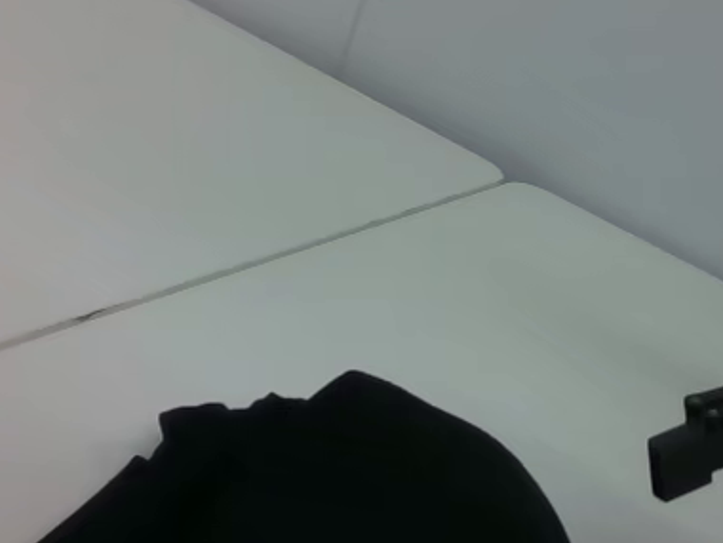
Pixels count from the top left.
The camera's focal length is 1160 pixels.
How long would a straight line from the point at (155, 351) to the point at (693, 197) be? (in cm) 51.0 centimeters
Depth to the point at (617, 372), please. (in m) 0.651 meters
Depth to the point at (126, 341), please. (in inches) 19.8 inches
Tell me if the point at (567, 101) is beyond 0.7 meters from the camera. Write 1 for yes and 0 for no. 1
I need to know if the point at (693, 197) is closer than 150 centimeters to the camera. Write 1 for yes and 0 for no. 1
